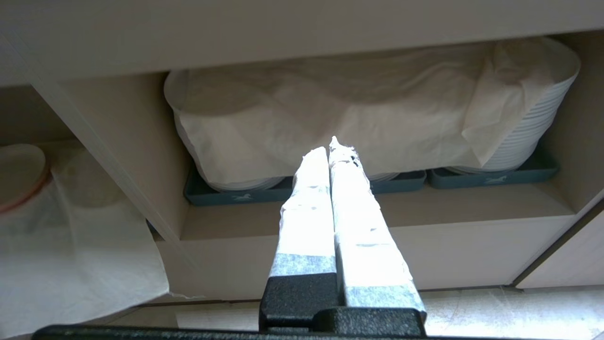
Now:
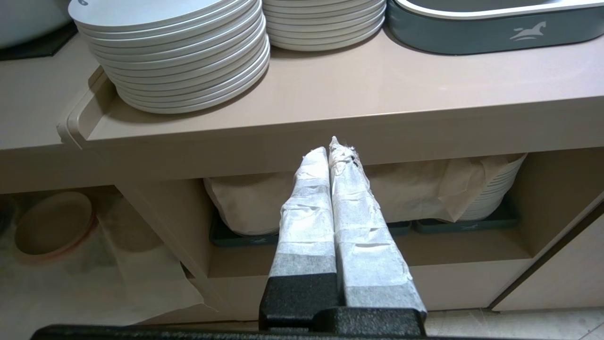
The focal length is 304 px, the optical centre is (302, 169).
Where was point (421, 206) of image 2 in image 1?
[440, 148]
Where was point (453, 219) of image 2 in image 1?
[480, 163]
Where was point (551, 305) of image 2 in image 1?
[585, 282]
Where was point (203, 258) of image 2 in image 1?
[173, 215]
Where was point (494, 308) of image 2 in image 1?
[518, 285]
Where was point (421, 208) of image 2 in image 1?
[440, 151]
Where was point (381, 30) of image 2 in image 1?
out of view
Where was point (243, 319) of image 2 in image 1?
[229, 299]
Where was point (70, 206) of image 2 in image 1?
[21, 160]
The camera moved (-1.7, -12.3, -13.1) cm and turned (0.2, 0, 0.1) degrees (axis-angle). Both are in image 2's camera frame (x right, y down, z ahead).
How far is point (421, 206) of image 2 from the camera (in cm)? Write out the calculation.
In image 1: (440, 148)
Lens distortion: small
With the camera's turn undone = (440, 148) rotated by (-0.2, 0, -0.1) degrees = (440, 149)
Shift in y = 149 − 206 = -57 px
Pixels from centre = 149 − 169 = -20 px
Depth = (focal length × move down − pixels from centre × move ahead) / shift = (304 × (-12.3) − (-20) × (-13.1)) / (-57) = (-3739.2 − 262) / (-57) = -4001.2 / (-57) = 70.2 cm
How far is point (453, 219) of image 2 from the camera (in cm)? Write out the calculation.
In image 1: (480, 163)
Lens distortion: small
With the camera's turn undone = (480, 163) rotated by (-0.2, 0, -0.1) degrees = (480, 164)
Shift in y = 164 − 219 = -55 px
Pixels from centre = 164 − 169 = -5 px
Depth = (focal length × move down − pixels from centre × move ahead) / shift = (304 × (-12.3) − (-5) × (-13.1)) / (-55) = (-3739.2 − 65.5) / (-55) = -3804.7 / (-55) = 69.2 cm
